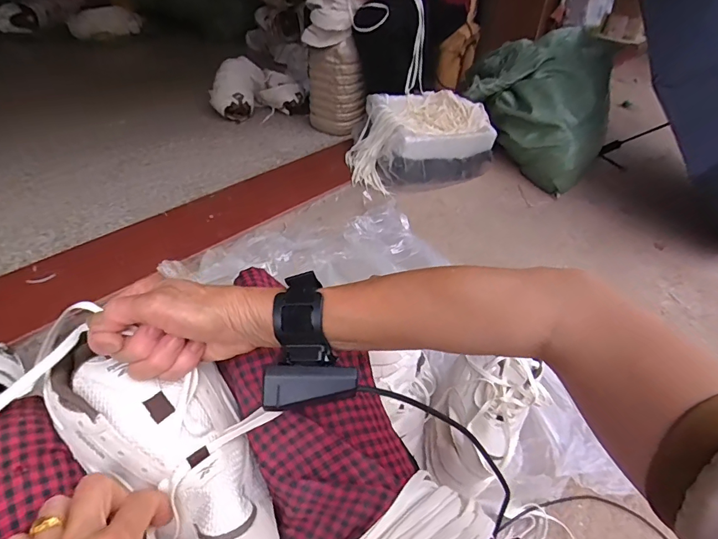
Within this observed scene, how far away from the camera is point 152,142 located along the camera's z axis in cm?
143.2

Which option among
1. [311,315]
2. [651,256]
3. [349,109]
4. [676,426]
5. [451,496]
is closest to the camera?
[676,426]

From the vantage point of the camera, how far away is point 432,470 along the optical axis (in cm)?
72.7

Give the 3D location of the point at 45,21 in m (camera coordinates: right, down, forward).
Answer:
(-1.522, -1.202, 2.194)

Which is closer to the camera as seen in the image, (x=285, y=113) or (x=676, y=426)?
(x=676, y=426)

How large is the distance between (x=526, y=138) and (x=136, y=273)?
3.781 feet

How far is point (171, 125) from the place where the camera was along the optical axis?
1.52m

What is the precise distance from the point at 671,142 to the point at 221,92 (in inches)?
54.62

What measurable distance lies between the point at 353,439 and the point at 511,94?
4.207 ft

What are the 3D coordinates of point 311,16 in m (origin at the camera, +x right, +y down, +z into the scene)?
(-0.135, -0.721, 1.257)

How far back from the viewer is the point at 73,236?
3.452 feet

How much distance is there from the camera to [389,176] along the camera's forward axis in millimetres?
1267

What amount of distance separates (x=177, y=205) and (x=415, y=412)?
0.81 metres

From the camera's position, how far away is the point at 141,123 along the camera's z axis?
151.1cm

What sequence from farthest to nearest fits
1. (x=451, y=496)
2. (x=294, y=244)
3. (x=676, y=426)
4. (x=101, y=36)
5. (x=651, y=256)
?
(x=101, y=36) → (x=651, y=256) → (x=294, y=244) → (x=451, y=496) → (x=676, y=426)

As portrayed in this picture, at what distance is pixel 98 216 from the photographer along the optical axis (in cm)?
111.2

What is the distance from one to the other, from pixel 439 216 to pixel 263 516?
1.00 metres

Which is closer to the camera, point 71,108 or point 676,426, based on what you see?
point 676,426

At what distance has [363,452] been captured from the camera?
1.202 ft

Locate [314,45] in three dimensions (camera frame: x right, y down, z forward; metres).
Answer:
(-0.131, -0.665, 1.308)

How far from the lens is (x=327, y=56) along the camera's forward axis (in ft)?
4.33

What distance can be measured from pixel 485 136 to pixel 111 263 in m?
1.04
